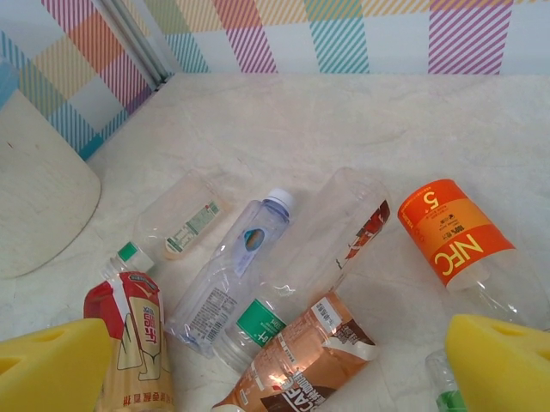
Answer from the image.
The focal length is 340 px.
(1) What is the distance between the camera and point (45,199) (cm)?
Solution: 43.5 cm
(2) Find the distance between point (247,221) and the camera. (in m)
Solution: 0.345 m
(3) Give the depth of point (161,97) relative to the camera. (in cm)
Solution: 70.3 cm
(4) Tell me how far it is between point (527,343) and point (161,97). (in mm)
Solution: 740 mm
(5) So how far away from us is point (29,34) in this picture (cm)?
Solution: 59.6 cm
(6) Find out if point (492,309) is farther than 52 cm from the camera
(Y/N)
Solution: N
